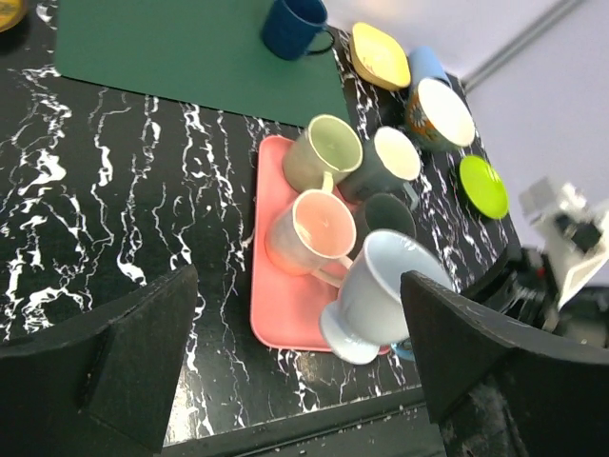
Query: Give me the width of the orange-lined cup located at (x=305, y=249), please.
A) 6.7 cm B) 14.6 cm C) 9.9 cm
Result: C
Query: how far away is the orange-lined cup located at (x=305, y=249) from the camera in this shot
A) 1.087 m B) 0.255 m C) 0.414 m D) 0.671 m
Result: C
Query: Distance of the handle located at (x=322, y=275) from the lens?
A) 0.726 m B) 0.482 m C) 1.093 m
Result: B
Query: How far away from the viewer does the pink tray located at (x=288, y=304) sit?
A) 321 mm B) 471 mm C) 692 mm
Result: B
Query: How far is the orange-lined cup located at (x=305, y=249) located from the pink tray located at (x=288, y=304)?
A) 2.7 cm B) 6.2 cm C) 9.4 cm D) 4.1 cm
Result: C
